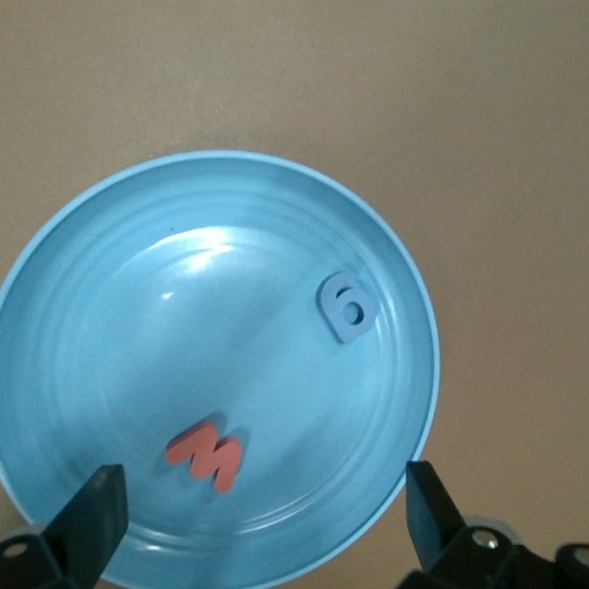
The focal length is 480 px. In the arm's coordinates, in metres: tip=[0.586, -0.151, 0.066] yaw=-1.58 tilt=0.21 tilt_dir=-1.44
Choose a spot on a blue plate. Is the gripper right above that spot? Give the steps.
Blue plate: at (226, 288)
Spot straight below the gripper: (245, 407)
Error right in the image: about -0.008 m
Error up in the image: about 0.058 m
Image right, in the arm's axes = (cos(yaw), sin(yaw)) = (cos(-1.58), sin(-1.58)) = (-0.009, -1.000)
Image up, in the arm's axes = (-sin(yaw), cos(yaw)) = (1.000, -0.009)
Move = error right * image right + error up * image up = -0.008 * (-0.009, -1.000) + 0.058 * (1.000, -0.009) = (0.058, 0.007) m
New position = tip + move = (0.586, -0.151) + (0.058, 0.007) = (0.644, -0.144) m
Length of the move = sqrt(0.058^2 + 0.007^2) = 0.058 m
Lined up (within 0.02 m)? 0.058 >= 0.02, so no
